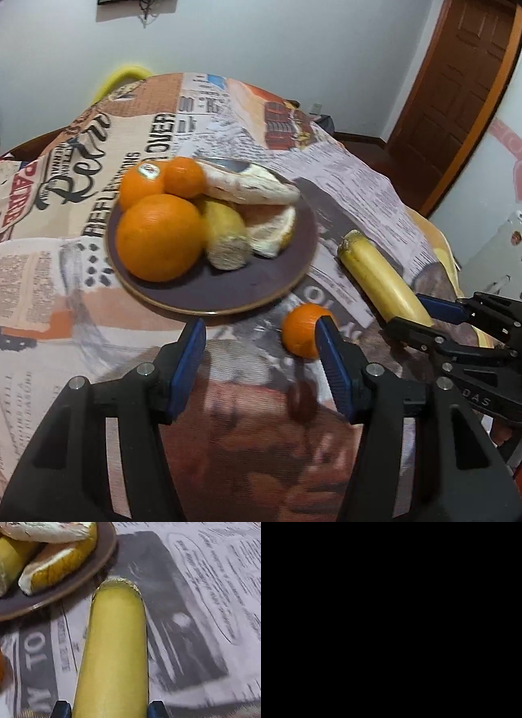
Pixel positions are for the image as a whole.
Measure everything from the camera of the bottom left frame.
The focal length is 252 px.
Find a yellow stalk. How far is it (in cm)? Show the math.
Pixel: (114, 671)
Endpoints: (78, 674), (148, 678)
Span in pixels = sqrt((148 - 78)^2 + (678 - 674)^2) = 70 px
True span: about 3.6 cm
Distance from the camera = focal length * true span / span in pixels = 252 * 3.6 / 70 = 13.0 cm
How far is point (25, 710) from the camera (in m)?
0.138
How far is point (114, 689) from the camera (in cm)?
11.7
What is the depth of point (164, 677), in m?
0.146
